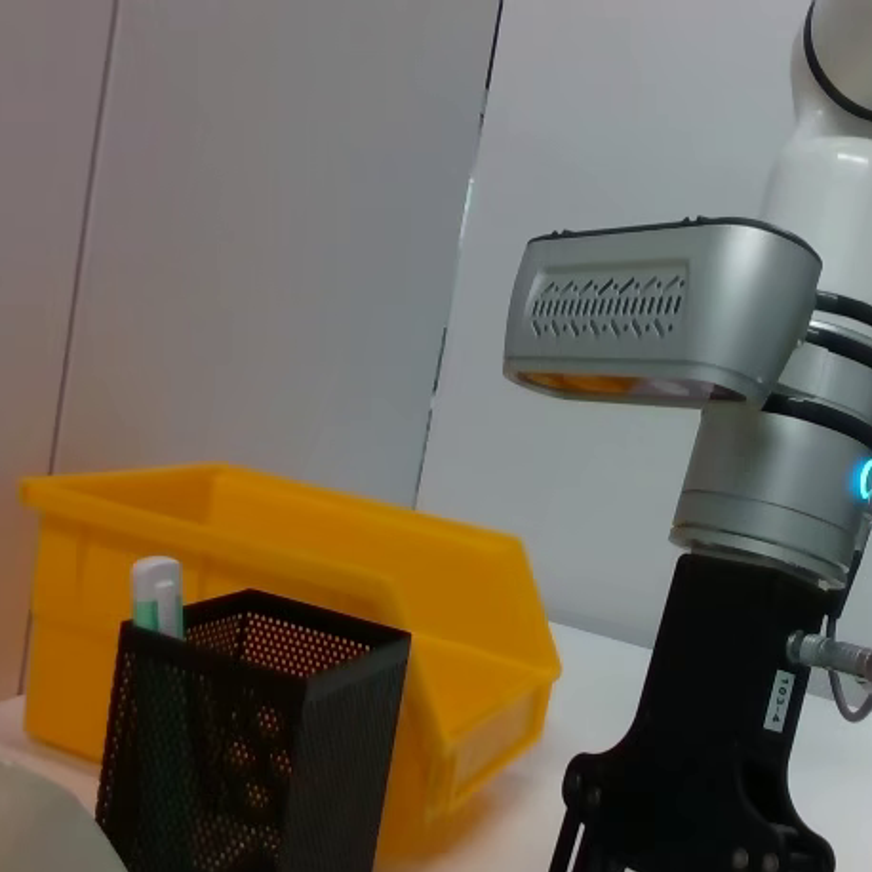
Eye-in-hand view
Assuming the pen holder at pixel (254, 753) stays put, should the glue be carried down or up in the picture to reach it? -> down
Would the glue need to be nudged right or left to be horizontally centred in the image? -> right
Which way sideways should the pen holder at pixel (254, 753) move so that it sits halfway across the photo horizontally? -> right
